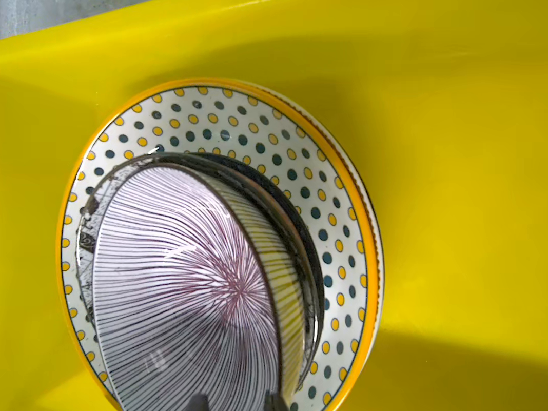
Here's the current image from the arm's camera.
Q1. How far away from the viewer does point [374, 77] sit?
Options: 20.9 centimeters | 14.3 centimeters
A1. 20.9 centimeters

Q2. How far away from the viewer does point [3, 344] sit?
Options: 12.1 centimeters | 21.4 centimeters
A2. 21.4 centimeters

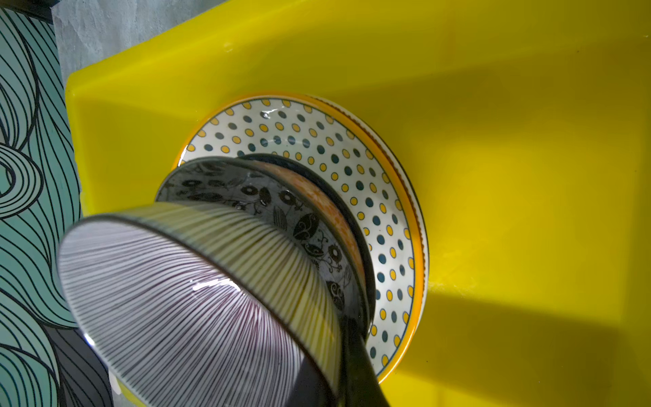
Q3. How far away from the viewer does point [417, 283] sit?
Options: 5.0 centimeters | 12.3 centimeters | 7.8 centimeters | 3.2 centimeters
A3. 12.3 centimeters

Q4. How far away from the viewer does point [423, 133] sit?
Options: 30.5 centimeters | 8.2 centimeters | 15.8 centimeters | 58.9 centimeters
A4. 15.8 centimeters

